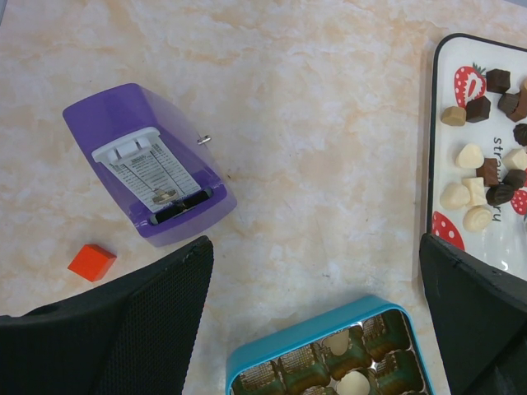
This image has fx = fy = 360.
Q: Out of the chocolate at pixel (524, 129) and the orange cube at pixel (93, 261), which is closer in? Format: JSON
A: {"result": "orange cube"}
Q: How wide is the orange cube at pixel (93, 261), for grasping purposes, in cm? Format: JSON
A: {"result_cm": 2.8}
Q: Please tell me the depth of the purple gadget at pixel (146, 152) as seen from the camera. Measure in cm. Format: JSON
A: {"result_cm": 19.3}
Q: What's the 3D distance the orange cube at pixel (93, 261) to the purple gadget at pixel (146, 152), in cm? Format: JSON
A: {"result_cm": 18.2}
